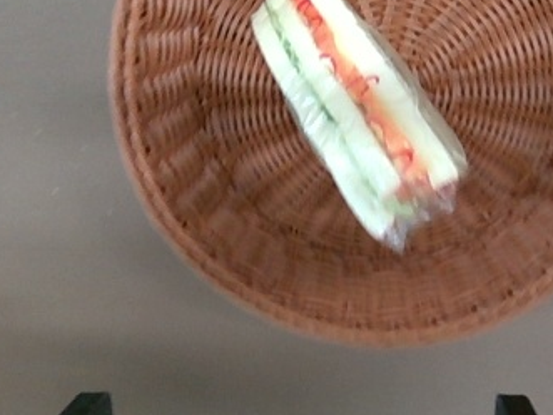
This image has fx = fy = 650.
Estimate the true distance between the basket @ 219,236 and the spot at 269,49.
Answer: 11.6 cm
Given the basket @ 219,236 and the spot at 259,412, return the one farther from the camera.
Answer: the spot at 259,412
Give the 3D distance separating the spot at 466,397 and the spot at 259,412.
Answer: 15.0 cm
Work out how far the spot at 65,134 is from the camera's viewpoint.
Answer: 42.0 cm
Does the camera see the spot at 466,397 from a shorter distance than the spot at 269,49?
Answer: no
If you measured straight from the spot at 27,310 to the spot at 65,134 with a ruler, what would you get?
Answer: 13.2 cm
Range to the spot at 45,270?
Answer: 45.6 cm
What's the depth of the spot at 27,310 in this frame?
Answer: 46.9 cm
